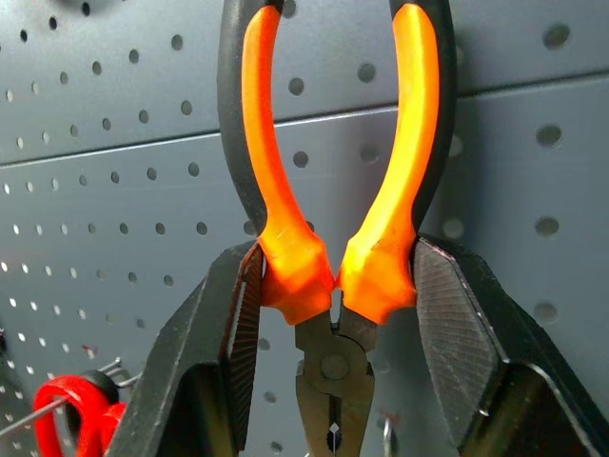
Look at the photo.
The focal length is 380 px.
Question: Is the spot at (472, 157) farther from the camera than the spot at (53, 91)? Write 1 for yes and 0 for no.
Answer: 0

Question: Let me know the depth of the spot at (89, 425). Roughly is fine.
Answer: 7 inches.

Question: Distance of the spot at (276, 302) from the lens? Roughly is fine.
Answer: 4 inches.

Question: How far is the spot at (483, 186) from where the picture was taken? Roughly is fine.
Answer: 5 inches.

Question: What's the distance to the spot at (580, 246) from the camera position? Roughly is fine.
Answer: 4 inches.

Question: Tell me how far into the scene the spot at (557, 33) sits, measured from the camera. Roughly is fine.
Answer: 4 inches.

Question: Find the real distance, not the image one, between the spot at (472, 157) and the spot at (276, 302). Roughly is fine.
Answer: 3 inches.

